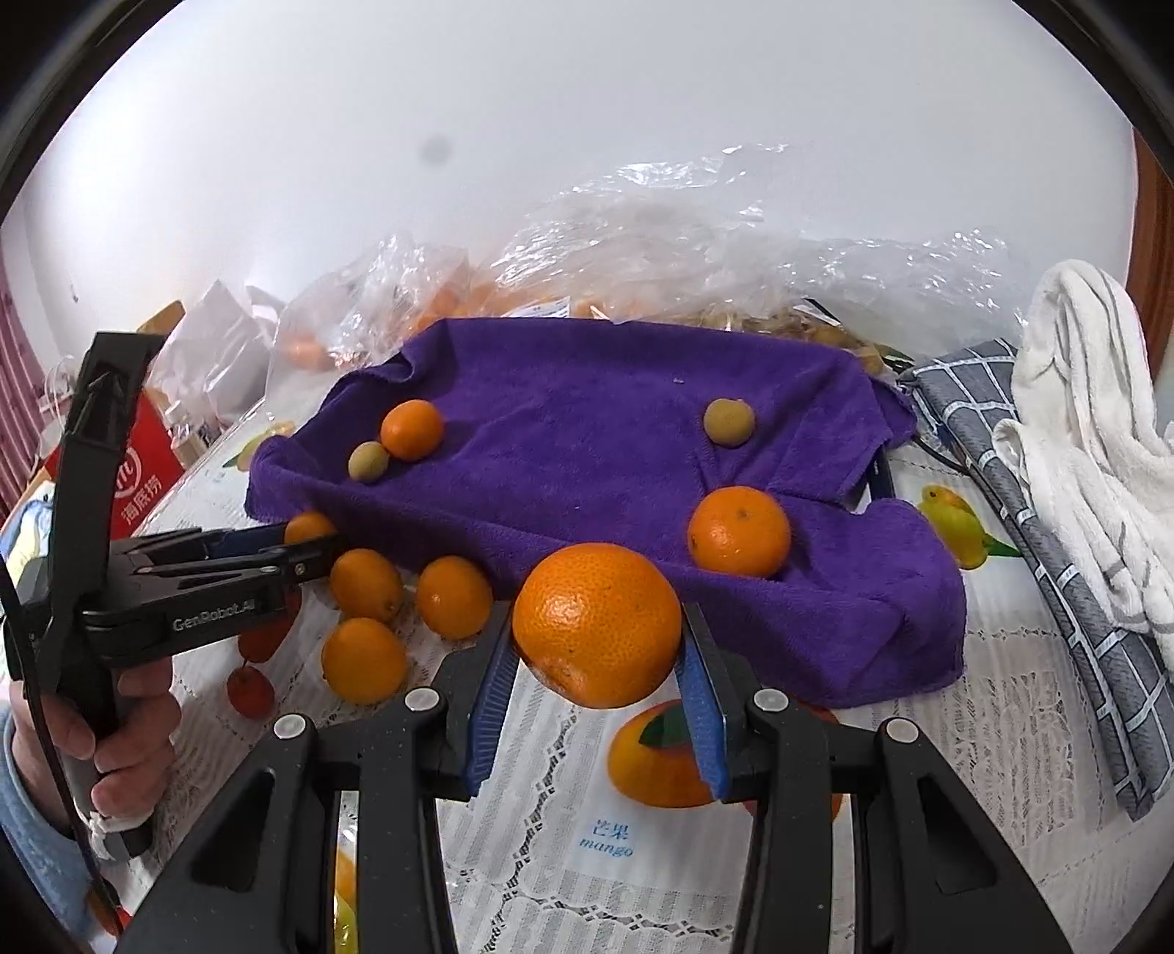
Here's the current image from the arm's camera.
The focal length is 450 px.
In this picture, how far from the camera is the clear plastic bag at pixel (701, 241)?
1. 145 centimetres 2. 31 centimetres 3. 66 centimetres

2

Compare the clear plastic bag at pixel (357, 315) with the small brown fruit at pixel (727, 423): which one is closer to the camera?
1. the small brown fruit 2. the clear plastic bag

1

